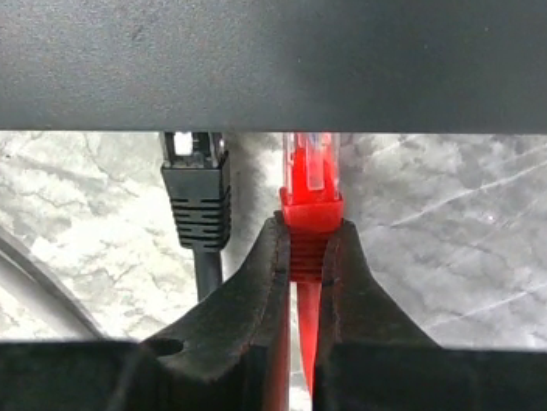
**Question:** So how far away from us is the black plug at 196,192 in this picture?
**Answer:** 13.4 centimeters

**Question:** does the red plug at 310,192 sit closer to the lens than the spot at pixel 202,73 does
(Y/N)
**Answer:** N

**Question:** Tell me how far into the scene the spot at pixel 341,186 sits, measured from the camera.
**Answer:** 14.7 centimeters

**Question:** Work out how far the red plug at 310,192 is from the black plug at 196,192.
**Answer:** 2.4 centimeters

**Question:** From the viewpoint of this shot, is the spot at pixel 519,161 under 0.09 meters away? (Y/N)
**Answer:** N

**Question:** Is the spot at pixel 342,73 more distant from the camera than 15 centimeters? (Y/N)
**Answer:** N

